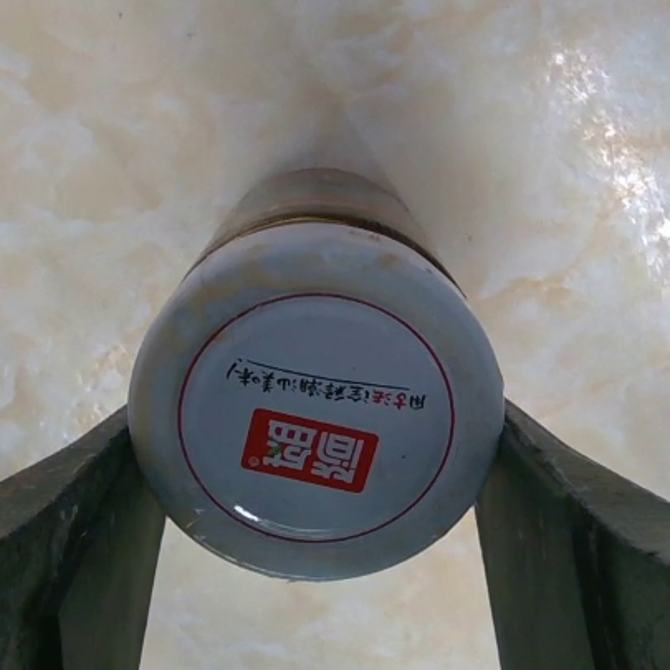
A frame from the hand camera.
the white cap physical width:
0.060 metres
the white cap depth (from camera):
0.114 metres
